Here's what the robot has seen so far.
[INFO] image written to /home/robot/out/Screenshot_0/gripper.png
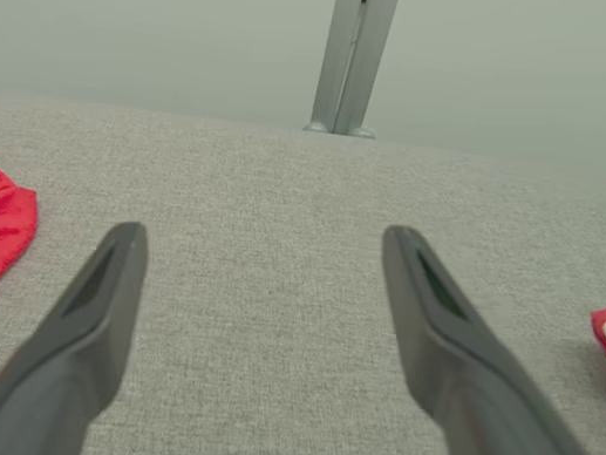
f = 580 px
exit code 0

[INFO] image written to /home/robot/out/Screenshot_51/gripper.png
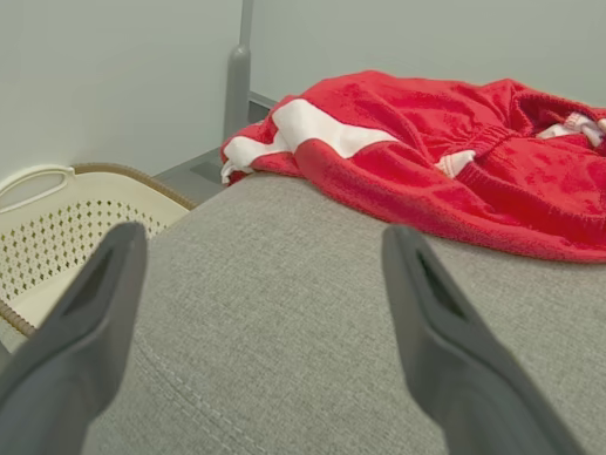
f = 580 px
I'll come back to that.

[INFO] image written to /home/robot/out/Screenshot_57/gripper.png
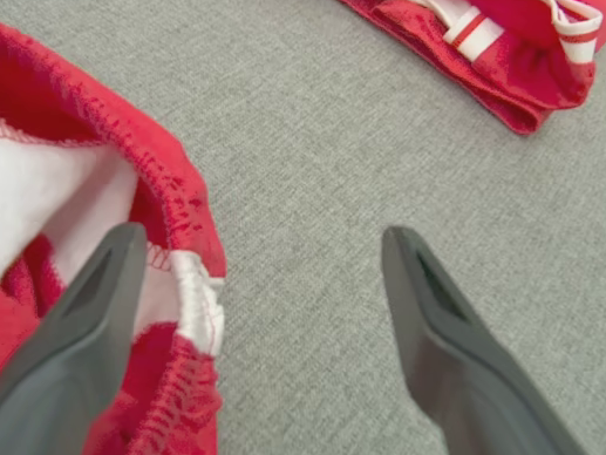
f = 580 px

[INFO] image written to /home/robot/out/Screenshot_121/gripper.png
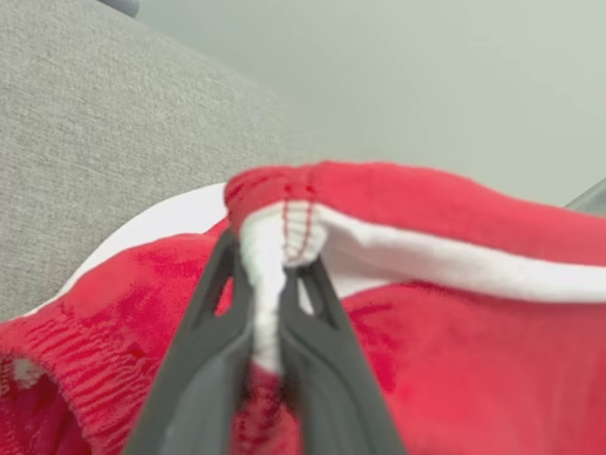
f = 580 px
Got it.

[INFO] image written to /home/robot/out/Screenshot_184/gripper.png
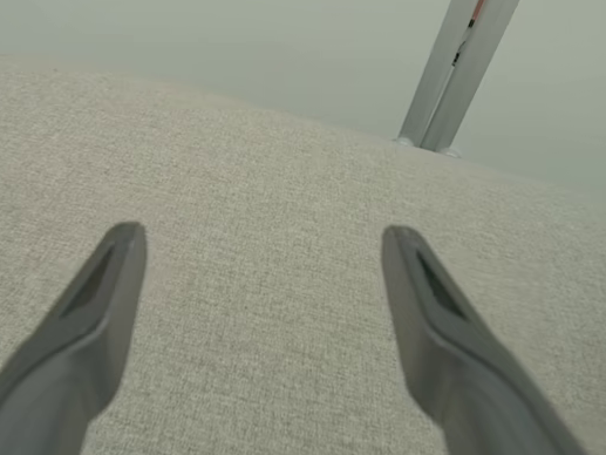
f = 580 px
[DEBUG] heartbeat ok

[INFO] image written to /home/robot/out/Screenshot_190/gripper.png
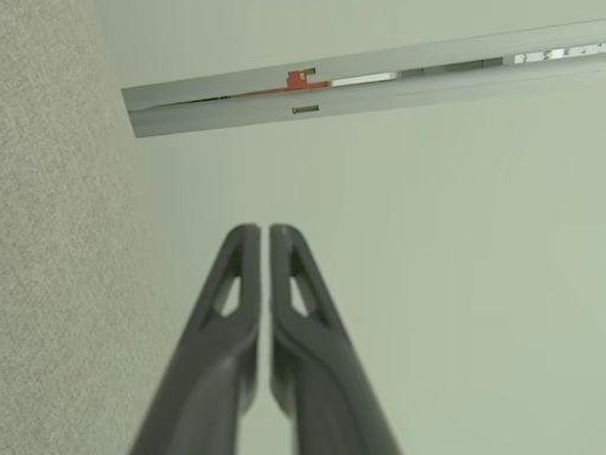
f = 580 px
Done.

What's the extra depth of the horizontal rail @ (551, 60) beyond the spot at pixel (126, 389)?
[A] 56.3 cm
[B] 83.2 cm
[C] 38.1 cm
C

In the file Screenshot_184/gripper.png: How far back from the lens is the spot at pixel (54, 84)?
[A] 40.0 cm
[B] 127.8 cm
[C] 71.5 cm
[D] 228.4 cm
A

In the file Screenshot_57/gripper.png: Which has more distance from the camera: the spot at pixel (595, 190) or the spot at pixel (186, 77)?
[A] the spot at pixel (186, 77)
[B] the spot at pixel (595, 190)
B

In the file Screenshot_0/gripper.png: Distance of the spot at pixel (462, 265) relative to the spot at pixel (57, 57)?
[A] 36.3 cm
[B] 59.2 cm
B

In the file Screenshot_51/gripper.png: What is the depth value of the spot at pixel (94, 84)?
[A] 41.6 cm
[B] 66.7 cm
B

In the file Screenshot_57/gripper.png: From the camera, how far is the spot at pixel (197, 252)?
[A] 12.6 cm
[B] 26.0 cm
A

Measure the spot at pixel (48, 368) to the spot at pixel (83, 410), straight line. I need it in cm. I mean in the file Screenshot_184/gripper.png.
0.9 cm

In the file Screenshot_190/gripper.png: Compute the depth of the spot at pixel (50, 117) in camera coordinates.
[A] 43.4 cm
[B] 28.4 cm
B

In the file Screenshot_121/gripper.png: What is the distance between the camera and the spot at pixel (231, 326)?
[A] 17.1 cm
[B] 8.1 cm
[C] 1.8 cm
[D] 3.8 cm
B

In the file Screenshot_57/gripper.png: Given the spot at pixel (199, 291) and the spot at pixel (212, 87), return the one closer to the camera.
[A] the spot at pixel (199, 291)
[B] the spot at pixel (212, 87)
A

